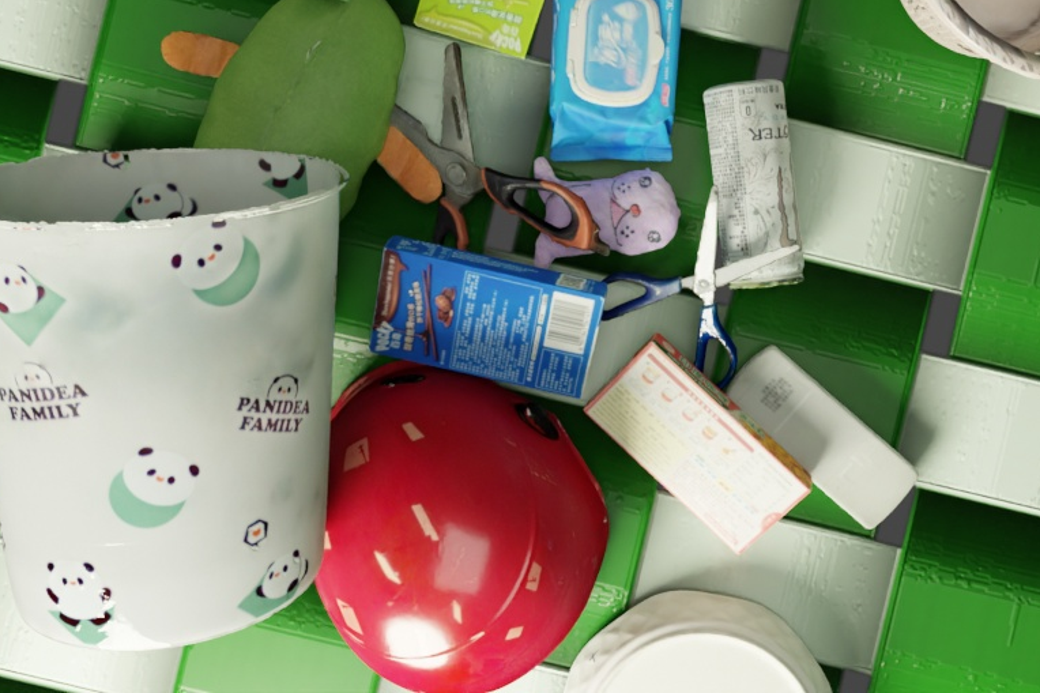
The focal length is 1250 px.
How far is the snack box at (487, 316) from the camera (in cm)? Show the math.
Opposite edges: (376, 295), (594, 344)
Actual span across the line of sight ≈ 15.8 cm
Span in the image = √((594 − 376)² + (344 − 295)²) = 223 px
Distance = focal length × actual span / span in the image = 1250 × 15.8 / 223 = 88.6 cm
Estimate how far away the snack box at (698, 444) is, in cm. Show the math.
Opposite edges: (619, 371), (780, 521)
Actual span across the line of sight ≈ 15.9 cm
Span in the image = √((780 − 619)² + (521 − 371)²) = 220 px
Distance = focal length × actual span / span in the image = 1250 × 15.9 / 220 = 90.3 cm
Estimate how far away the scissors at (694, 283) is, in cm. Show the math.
Opposite edges: (798, 245), (718, 386)
Actual span across the line of sight ≈ 11.5 cm
Span in the image = √((798 − 718)² + (386 − 245)²) = 162 px
Distance = focal length × actual span / span in the image = 1250 × 11.5 / 162 = 88.7 cm
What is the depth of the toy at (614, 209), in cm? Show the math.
Opposite edges: (545, 211), (680, 211)
Actual span across the line of sight ≈ 9.8 cm
Span in the image = 680 − 545 = 135 px
Distance = focal length × actual span / span in the image = 1250 × 9.8 / 135 = 90.7 cm
